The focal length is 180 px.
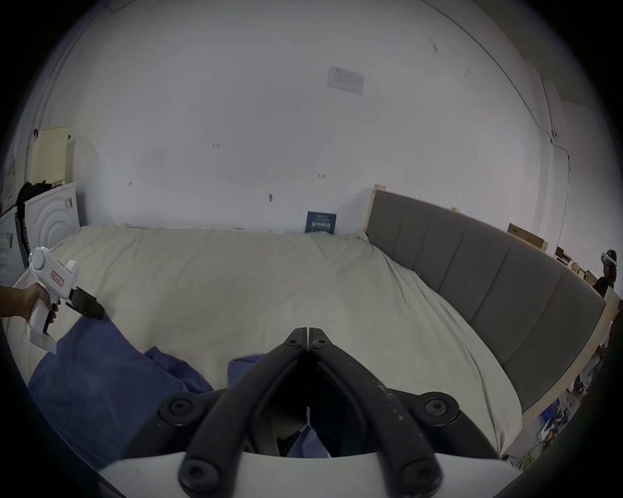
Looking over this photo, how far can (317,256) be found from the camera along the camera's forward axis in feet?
2.412

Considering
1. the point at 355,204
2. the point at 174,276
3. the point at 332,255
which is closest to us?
the point at 174,276

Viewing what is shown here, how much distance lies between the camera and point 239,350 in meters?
0.303

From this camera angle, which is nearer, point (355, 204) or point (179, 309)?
point (179, 309)

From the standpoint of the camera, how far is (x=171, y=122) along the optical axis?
69.2 cm

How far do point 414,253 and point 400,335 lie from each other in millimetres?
373

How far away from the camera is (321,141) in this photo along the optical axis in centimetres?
92.3

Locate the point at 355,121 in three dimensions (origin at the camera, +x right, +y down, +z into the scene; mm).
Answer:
(258, -751, 898)

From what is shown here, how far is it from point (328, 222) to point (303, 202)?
8.07 inches

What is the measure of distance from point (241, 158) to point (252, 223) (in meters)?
0.380

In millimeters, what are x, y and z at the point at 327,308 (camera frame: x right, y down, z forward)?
(41, 151, 448)

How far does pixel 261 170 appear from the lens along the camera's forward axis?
933 mm

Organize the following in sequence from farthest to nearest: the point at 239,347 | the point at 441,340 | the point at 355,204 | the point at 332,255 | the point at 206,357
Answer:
the point at 355,204 > the point at 332,255 > the point at 441,340 > the point at 239,347 > the point at 206,357

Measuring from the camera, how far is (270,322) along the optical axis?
0.381 meters

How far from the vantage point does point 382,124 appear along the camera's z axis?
3.030ft

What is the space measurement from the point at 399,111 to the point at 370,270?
3.501ft

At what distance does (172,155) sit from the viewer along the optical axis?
2.548ft

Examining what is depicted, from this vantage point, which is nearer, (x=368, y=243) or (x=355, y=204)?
(x=368, y=243)

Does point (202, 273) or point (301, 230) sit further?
point (301, 230)

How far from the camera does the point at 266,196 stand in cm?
99.3

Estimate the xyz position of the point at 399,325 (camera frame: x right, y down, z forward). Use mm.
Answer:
(220, 192, 404)

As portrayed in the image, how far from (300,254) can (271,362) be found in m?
0.679

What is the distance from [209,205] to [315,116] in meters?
0.791
